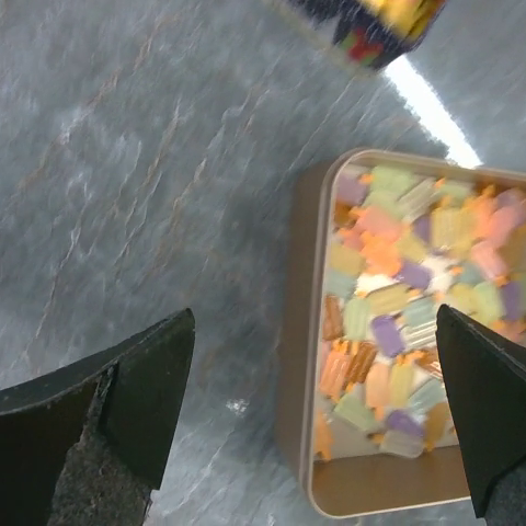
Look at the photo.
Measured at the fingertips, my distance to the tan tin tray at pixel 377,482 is 15.2 centimetres.
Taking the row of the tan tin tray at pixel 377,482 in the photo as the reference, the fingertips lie above it.
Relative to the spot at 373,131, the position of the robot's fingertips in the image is lower.
